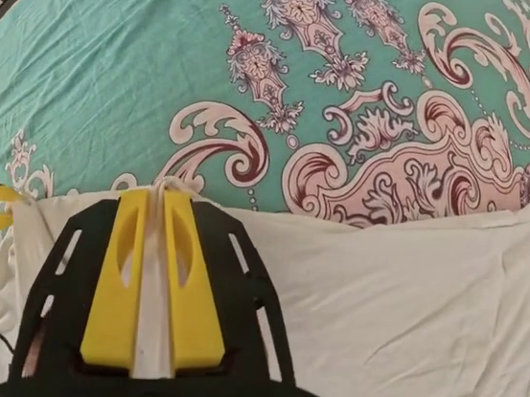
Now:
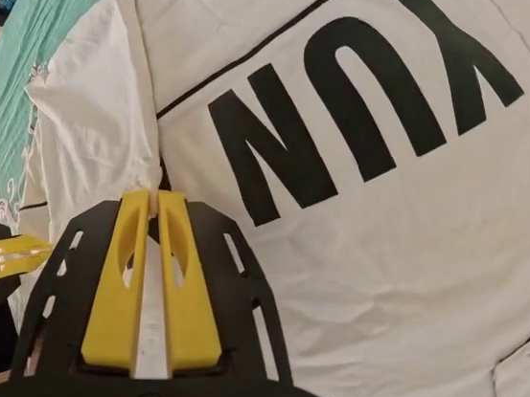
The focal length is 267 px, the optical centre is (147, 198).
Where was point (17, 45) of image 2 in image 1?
[14, 64]
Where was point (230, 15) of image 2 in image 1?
out of view
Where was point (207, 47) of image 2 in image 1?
out of view
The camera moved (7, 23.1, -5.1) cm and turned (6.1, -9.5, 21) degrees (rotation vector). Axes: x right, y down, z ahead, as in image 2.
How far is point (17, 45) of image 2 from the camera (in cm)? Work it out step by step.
Same point in image 1: (14, 64)
Lens distortion: too large to triangulate
Depth ≈ 48.5 cm
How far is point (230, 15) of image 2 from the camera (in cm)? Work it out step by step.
Same point in image 1: out of view, so can't triangulate
Depth ≈ 15.5 cm
